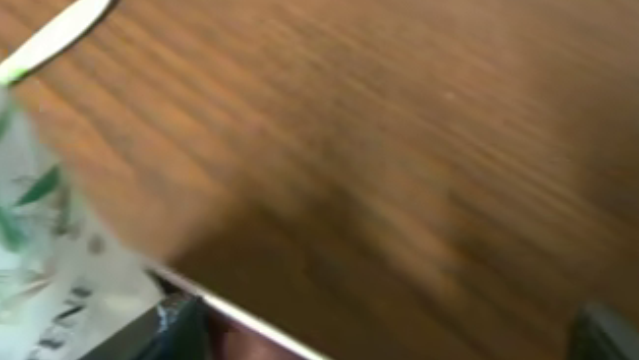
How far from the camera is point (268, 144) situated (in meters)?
0.282

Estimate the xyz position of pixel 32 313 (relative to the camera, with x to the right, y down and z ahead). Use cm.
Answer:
(-4.5, 2.1, 10.8)

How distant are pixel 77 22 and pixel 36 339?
22.4cm

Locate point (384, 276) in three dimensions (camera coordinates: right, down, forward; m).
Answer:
(0.027, 0.039, 0.262)

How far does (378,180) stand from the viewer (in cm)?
27.6

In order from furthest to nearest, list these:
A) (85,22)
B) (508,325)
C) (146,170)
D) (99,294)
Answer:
1. (85,22)
2. (146,170)
3. (508,325)
4. (99,294)

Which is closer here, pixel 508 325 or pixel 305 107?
pixel 508 325

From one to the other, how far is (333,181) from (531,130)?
0.093 m

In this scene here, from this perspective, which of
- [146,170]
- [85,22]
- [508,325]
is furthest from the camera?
[85,22]

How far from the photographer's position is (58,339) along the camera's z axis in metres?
0.116

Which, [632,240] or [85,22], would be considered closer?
[632,240]

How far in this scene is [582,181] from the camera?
0.274 m

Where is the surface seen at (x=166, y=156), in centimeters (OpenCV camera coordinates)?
(-6.5, -1.1, 28.1)

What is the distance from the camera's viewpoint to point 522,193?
27.3 centimetres

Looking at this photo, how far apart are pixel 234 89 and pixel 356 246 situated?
90 millimetres

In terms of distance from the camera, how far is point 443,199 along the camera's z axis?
0.893 feet

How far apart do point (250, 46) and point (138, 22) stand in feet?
0.179

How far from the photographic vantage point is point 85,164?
281 mm

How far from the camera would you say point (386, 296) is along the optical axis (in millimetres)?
260

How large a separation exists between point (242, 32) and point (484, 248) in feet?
0.487

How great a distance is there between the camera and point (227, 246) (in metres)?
0.268

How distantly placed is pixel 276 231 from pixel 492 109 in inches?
4.39
